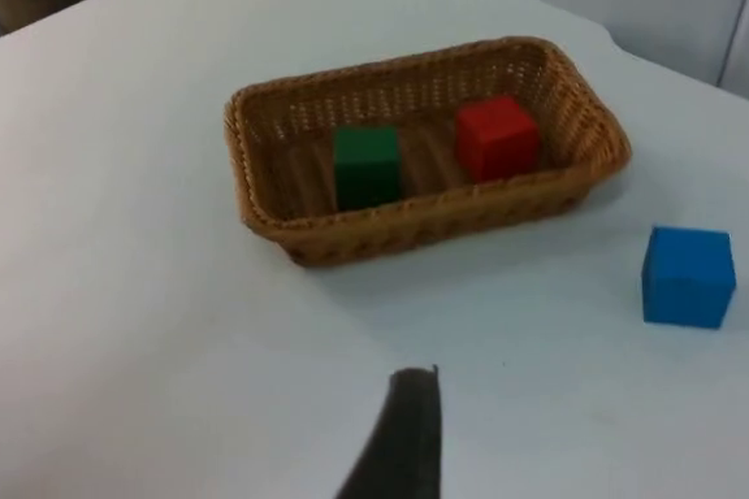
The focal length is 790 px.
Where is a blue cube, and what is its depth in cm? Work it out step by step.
Location: (687, 265)
Edge pixels: (684, 324), (693, 230)
Apparent span = sqrt((693 - 684)^2 + (324 - 230)^2) = 94 px
Real span ≈ 6.4 cm
Depth = focal length * real span / apparent span = 790 * 6.4 / 94 = 53.8 cm
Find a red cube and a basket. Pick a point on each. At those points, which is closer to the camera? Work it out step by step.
Red cube: at (496, 147), depth ≈ 61.2 cm
Basket: at (282, 121), depth ≈ 68.0 cm
Comparison: 61.2 < 68.0
Answer: red cube
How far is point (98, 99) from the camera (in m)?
0.774
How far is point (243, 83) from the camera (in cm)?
78.3
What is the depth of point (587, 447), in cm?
48.3
